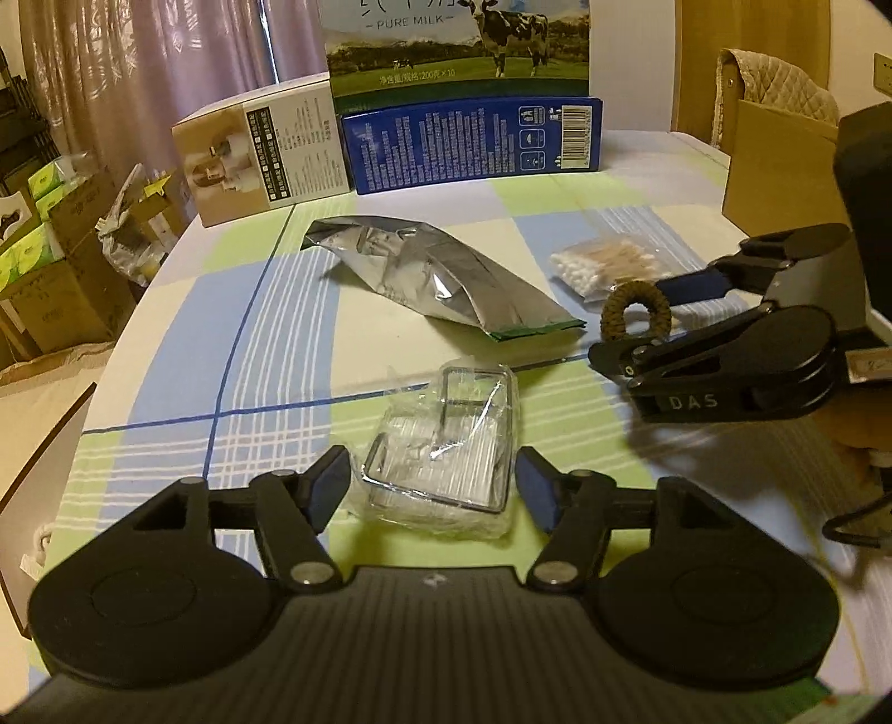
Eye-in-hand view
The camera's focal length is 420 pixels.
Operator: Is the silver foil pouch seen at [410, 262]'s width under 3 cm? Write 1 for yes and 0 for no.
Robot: 0
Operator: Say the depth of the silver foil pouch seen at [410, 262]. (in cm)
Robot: 23.0 cm
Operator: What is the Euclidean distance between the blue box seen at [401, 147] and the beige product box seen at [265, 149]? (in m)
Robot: 0.145 m
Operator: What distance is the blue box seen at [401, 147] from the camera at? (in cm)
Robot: 39.1 cm
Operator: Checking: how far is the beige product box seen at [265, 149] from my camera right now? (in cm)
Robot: 37.2 cm
